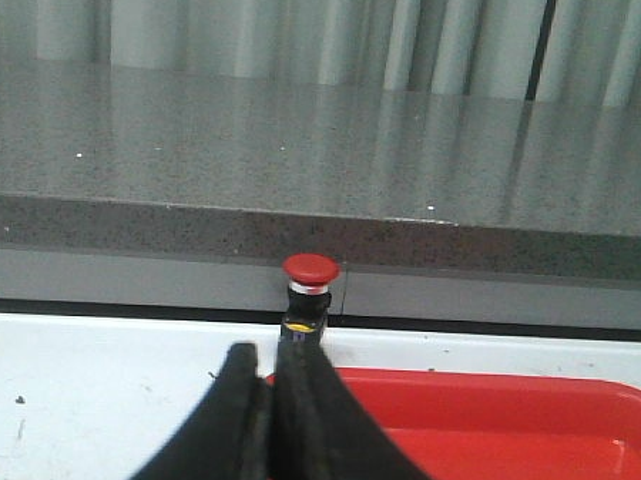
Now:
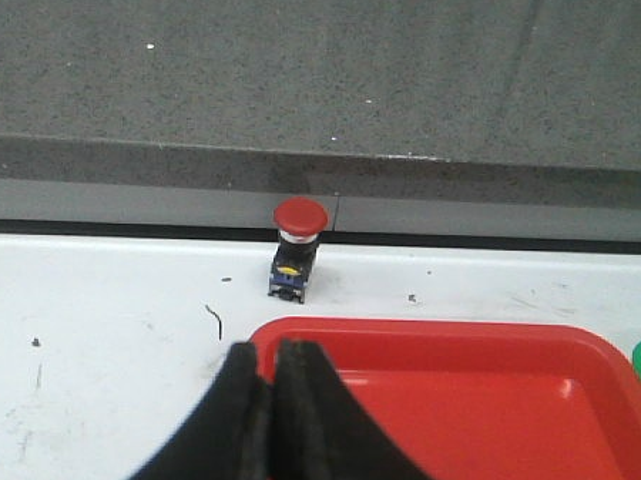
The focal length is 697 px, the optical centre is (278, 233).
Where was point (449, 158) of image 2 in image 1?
[457, 223]
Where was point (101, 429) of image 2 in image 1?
[89, 478]
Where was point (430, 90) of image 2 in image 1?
[430, 182]
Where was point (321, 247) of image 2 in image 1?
[330, 328]
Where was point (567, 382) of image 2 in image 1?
[615, 442]
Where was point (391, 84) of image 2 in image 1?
[391, 178]
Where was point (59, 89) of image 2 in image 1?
[68, 168]
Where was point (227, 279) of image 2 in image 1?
hidden
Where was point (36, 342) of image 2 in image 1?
[20, 400]
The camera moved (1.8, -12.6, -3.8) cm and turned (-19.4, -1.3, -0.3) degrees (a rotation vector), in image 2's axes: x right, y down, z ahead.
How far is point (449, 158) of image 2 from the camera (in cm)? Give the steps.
Match in image 1: (457, 223)
Lens distortion: small
Without the rotation = (457, 223) rotated by (19.4, 1.3, 0.3) degrees = (487, -24)
Disparity in y = -24 - 158 = -182 px
Pixels from centre = -24 - 233 = -257 px
Depth = (focal length · move down - pixels from centre · move ahead) / disparity = (697 · (-12.6) - (-257) · (-3.8)) / (-182) = (-8782.2 - 976.6) / (-182) = -9758.8 / (-182) = 53.6 cm
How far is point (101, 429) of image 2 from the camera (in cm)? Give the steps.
Match in image 1: (89, 478)
Lens distortion: small
Without the rotation = (89, 478) rotated by (19.4, 1.3, 0.3) degrees = (115, 231)
Disparity in y = 231 - 429 = -198 px
Pixels from centre = 231 - 233 = -2 px
Depth = (focal length · move down - pixels from centre · move ahead) / disparity = (697 · (-12.6) - (-2) · (-3.8)) / (-198) = (-8782.2 - 7.6) / (-198) = -8789.8 / (-198) = 44.4 cm
